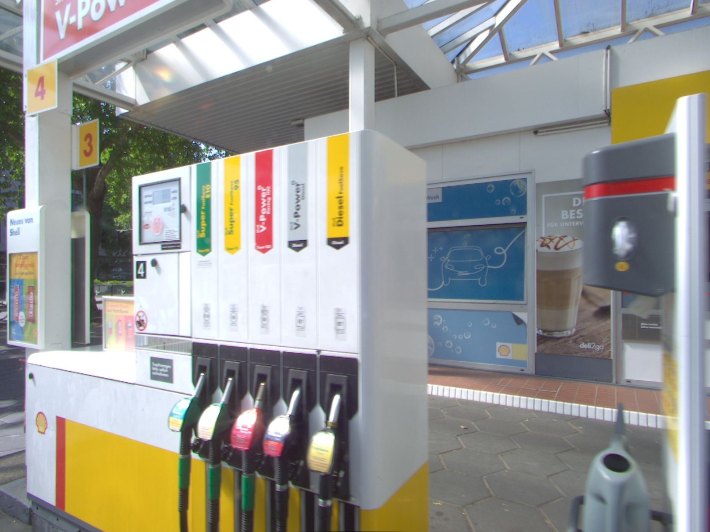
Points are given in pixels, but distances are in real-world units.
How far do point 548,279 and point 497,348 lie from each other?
118cm

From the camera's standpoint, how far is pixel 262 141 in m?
1.36

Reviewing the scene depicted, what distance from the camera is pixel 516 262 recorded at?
6.37m

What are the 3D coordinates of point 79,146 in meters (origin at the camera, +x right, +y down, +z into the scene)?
(-1.93, -0.80, 3.04)

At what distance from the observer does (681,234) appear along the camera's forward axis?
9.41 meters

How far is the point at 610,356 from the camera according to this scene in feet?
18.5

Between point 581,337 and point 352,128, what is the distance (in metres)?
5.62

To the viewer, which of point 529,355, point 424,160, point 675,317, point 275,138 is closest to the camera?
point 275,138

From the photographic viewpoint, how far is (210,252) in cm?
168

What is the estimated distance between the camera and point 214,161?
166cm

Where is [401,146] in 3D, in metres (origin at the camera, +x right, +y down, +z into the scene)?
(0.16, -0.39, 1.47)

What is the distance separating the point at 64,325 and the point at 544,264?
5.62 m

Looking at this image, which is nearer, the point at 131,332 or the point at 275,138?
the point at 275,138

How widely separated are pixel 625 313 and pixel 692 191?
62.5 inches

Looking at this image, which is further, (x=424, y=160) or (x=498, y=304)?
(x=498, y=304)

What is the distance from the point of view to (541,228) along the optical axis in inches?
243

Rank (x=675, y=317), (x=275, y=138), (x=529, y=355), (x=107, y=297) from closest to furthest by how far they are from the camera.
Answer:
(x=275, y=138)
(x=107, y=297)
(x=675, y=317)
(x=529, y=355)

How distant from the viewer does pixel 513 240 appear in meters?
6.45

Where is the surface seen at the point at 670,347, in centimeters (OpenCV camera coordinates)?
(388, 96, 538)

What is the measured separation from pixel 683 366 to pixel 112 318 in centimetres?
614

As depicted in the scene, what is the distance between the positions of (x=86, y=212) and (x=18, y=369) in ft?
19.9

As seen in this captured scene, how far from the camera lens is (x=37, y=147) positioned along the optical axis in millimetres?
2869

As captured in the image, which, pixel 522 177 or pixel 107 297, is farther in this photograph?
pixel 522 177
